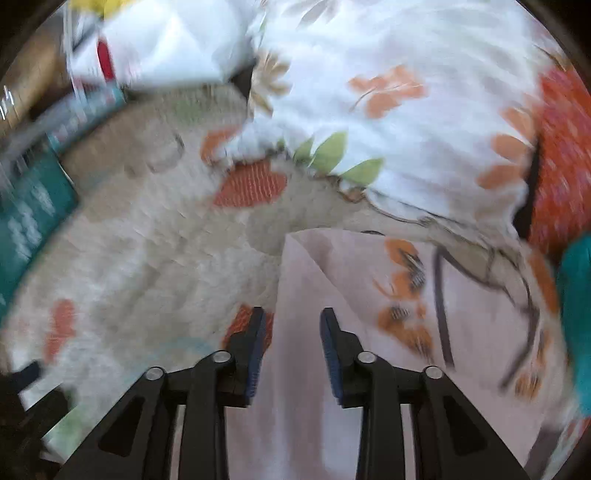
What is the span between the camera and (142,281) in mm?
187

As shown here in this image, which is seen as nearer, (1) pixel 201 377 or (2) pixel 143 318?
(1) pixel 201 377

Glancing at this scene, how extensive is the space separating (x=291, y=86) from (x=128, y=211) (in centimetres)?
25.8

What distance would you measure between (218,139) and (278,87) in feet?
0.43

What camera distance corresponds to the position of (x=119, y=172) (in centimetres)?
27.8

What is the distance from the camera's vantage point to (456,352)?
0.14 m

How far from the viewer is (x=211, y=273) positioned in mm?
198

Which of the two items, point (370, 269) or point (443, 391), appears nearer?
point (443, 391)

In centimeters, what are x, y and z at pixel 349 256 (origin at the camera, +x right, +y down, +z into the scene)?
(4.8, 0.3, 18.6)

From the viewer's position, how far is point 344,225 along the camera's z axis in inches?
8.81

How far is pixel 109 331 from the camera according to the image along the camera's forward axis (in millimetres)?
154

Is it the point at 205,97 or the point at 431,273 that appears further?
the point at 205,97

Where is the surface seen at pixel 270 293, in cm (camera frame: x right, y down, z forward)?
(-1.8, 3.4, 18.8)

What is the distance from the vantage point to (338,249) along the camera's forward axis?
7.40 inches

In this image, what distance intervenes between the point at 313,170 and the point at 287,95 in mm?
105

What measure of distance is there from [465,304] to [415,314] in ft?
0.21

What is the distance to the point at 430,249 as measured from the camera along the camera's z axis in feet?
0.65

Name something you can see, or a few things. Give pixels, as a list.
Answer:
- teal cloth (576, 295)
